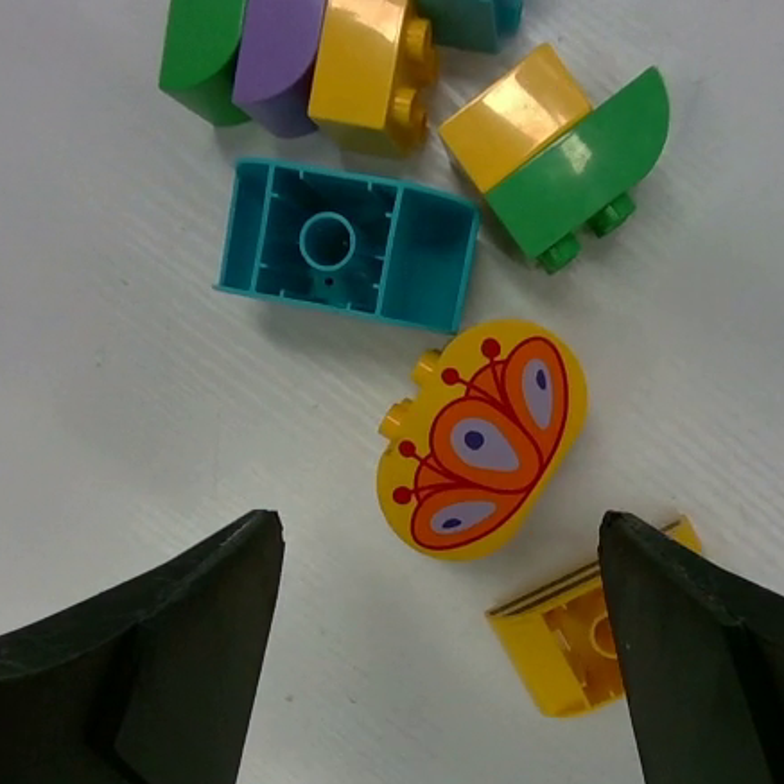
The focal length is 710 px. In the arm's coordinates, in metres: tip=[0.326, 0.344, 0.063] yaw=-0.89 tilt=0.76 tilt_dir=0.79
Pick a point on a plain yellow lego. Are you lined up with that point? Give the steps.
Plain yellow lego: at (377, 63)
Going straight down, the gripper lands at: (449, 502)
Gap right in the picture ≈ -0.016 m
Gap up in the picture ≈ 0.103 m
Picture right, in the arm's axes = (cos(yaw), sin(yaw)) = (cos(-0.89), sin(-0.89)) = (0.629, -0.777)
Picture up, in the arm's axes = (-sin(yaw), cos(yaw)) = (0.777, 0.629)
Move = gap right × picture right + gap up × picture up = -0.016 × (0.629, -0.777) + 0.103 × (0.777, 0.629) = (0.070, 0.077) m
Target = tip + move = (0.326, 0.344) + (0.070, 0.077) = (0.396, 0.421) m
Length of the move = √(0.070² + 0.077²) = 0.104 m
Lined up (within 0.02 m)? 0.104 ≥ 0.02, so no
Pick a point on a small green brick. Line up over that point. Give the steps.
Small green brick: at (573, 187)
Going straight down, the gripper lands at: (449, 502)
Gap right in the picture ≈ 0.029 m
Gap up in the picture ≈ 0.074 m
Picture right, in the arm's axes = (cos(yaw), sin(yaw)) = (cos(-0.89), sin(-0.89)) = (0.629, -0.777)
Picture up, in the arm's axes = (-sin(yaw), cos(yaw)) = (0.777, 0.629)
Move = gap right × picture right + gap up × picture up = 0.029 × (0.629, -0.777) + 0.074 × (0.777, 0.629) = (0.076, 0.024) m
Target = tip + move = (0.326, 0.344) + (0.076, 0.024) = (0.402, 0.368) m
Length of the move = √(0.076² + 0.024²) = 0.080 m
Already lined up (within 0.02 m)? 0.080 ≥ 0.02, so no
